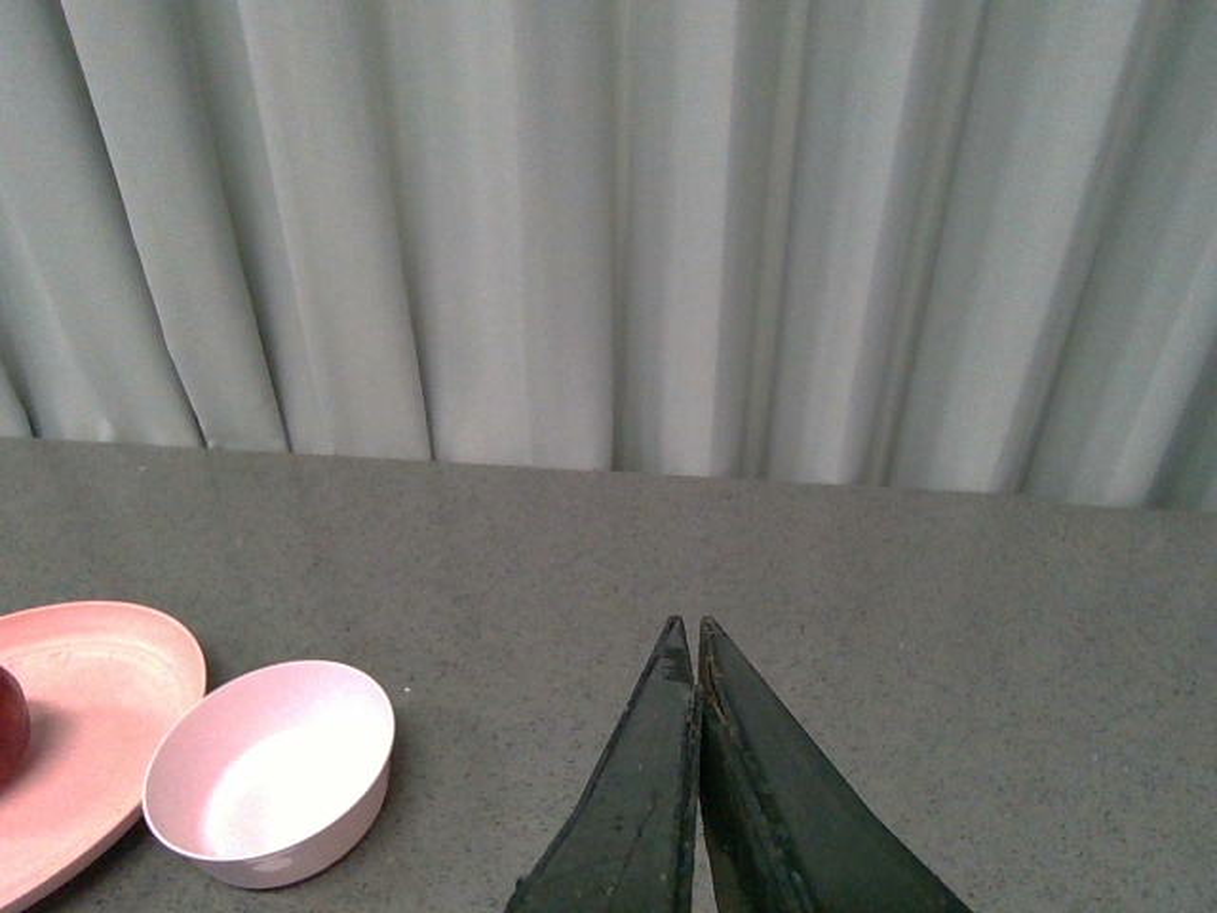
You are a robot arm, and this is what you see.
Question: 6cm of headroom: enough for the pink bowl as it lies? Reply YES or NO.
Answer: YES

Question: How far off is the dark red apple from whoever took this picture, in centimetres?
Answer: 41.5cm

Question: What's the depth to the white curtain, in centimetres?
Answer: 63.5cm

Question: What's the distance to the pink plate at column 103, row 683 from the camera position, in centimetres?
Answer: 48.2cm

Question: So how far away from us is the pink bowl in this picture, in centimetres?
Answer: 42.1cm

